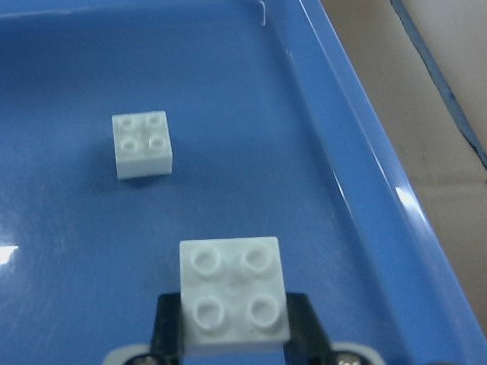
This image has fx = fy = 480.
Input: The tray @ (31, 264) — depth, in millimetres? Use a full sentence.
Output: From the viewpoint of this photo, the tray @ (31, 264) is 248 millimetres away.
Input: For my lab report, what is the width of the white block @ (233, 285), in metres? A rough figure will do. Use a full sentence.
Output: The breadth of the white block @ (233, 285) is about 0.03 metres.
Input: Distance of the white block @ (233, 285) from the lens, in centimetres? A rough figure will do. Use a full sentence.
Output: Along the camera's viewing axis, the white block @ (233, 285) is 14 centimetres out.
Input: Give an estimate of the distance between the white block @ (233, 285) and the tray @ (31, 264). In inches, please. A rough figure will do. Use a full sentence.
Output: Taking depth into account, the white block @ (233, 285) and the tray @ (31, 264) are 6 inches apart.
